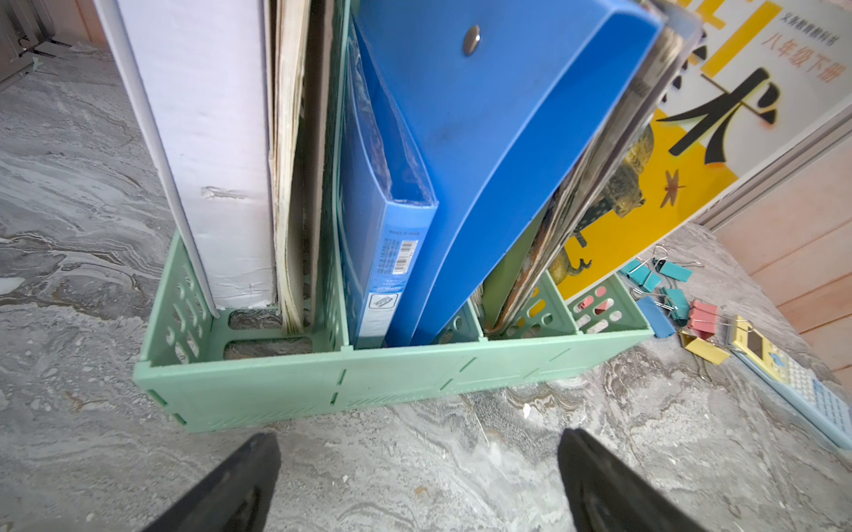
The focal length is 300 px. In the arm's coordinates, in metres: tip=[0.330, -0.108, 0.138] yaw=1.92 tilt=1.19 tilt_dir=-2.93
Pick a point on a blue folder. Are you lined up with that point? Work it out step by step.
Blue folder: pixel (504, 109)
Going straight down, the gripper lands at: (354, 490)
Gap right in the image ≈ 0.002 m
Gap up in the image ≈ 0.065 m
Image right, in the arm's axes = (cos(yaw), sin(yaw)) = (cos(1.92), sin(1.92)) = (-0.342, 0.940)
Image up, in the arm's axes = (-sin(yaw), cos(yaw)) = (-0.940, -0.342)
Move = gap right × image right + gap up × image up = 0.002 × (-0.342, 0.940) + 0.065 × (-0.940, -0.342) = (-0.062, -0.020) m
Target = tip + move = (0.330, -0.108) + (-0.062, -0.020) = (0.268, -0.128) m
Distance to move = √((-0.062)² + (-0.020)²) = 0.065 m
Lined up (within 0.02 m)? 0.065 ≥ 0.02, so no
